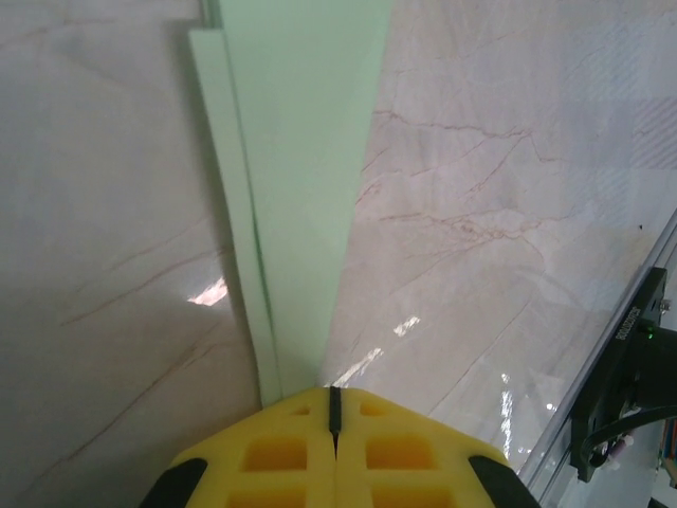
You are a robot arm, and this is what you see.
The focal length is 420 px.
[INFO] the rail at pixel (604, 352) depth (from camera) (millimetres): 284
[INFO] point-to-point distance the paper plane at pixel (302, 159)–the rail at pixel (604, 352) (millimetres): 295
[INFO] the paper plane at pixel (302, 159) camera range (millimetres): 79
[INFO] the surface at (400, 419) camera range (millimetres): 74
[INFO] real distance the surface at (538, 449) to the surface at (601, 455) (millimetres): 106
[INFO] camera-to-surface at (452, 379) distance (millimetres): 137
